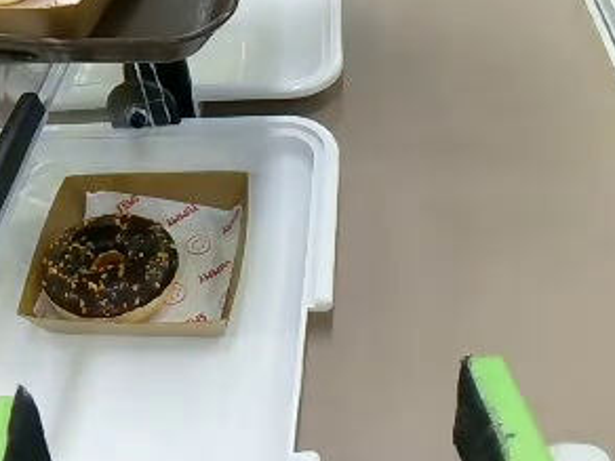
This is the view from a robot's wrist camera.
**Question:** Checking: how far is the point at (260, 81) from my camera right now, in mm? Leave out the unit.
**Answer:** 636

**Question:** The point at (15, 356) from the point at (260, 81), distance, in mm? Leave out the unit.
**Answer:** 305

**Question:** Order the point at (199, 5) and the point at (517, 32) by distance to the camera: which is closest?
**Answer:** point at (199, 5)

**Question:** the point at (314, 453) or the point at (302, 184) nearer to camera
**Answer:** point at (314, 453)

